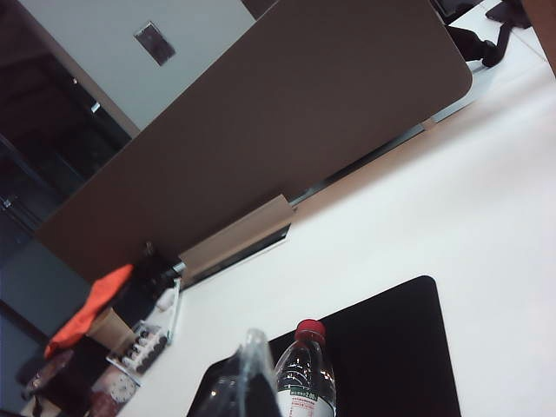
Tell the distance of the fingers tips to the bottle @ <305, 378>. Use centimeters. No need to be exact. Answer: 28 cm
